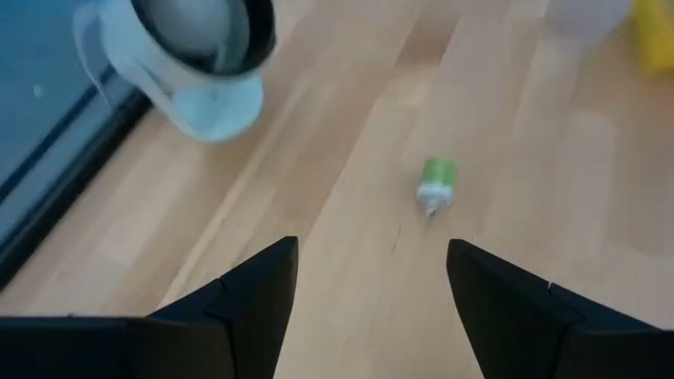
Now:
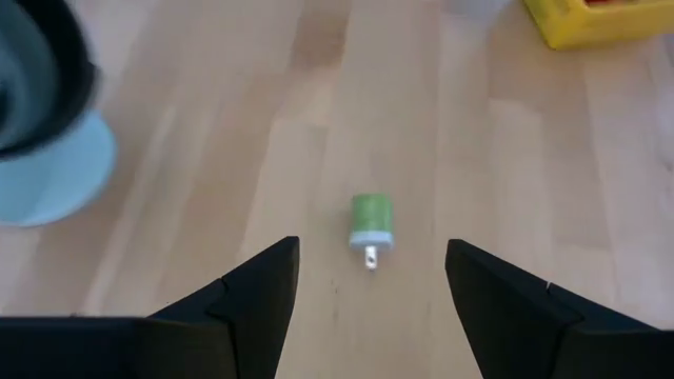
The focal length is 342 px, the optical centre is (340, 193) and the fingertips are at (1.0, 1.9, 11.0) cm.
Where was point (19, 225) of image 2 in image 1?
[196, 138]
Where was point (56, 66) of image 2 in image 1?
[248, 35]
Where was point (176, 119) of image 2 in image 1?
[307, 88]
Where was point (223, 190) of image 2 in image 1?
[330, 142]
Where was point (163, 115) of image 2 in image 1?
[300, 84]
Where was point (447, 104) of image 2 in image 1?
[527, 107]
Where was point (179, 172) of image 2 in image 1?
[302, 125]
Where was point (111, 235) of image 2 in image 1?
[248, 159]
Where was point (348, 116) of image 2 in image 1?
[437, 104]
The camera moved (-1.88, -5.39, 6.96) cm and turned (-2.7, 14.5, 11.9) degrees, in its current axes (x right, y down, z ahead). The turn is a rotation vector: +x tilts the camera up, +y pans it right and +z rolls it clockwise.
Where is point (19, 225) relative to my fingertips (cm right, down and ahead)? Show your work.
Same point in image 1: (196, 138)
Lens distortion: small
Corrected for the turn = (196, 138) rotated by (2.7, -14.5, -11.9) degrees = (66, 157)
Disparity in y = 157 − 225 = -68 px
Pixels from centre = 157 − 193 = -36 px
Depth = (focal length × move down − pixels from centre × move ahead) / disparity = (342 × (-5.39) − (-36) × 6.96) / (-68) = (-1843.38 − (-250.56)) / (-68) = -1592.82 / (-68) = 23.4 cm
Right of the camera ≈ -22.2 cm
Down from the camera ≈ 2.3 cm
Offset = (right, down, depth) − fingertips = (-22.2, 2.3, 23.4) − (1.0, 1.9, 11.0) = (-23.2, 0.4, 12.4) cm
Would the fingertips close on that exact spot? no
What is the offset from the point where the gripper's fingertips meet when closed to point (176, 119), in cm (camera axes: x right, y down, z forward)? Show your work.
Same point in image 1: (307, 88)
Lens distortion: small
Corrected for the turn = (307, 88) rotated by (2.7, -14.5, -11.9) degrees = (190, 82)
Disparity in y = 82 − 119 = -37 px
Pixels from centre = 82 − 193 = -111 px
Depth = (focal length × move down − pixels from centre × move ahead) / disparity = (342 × (-5.39) − (-111) × 6.96) / (-37) = (-1843.38 − (-772.56)) / (-37) = -1070.82 / (-37) = 28.9 cm
Right of the camera = (x − centre x) × depth / focal length = (176 − 340) × 28.9 / 342 = -13.9 cm
Down from the camera = (y − centre y) × depth / focal length = (119 − 193) × 28.9 / 342 = -6.3 cm
Offset = (right, down, depth) − fingertips = (-13.9, -6.3, 28.9) − (1.0, 1.9, 11.0) = (-14.9, -8.2, 17.9) cm
Would the fingertips close on that exact spot? no
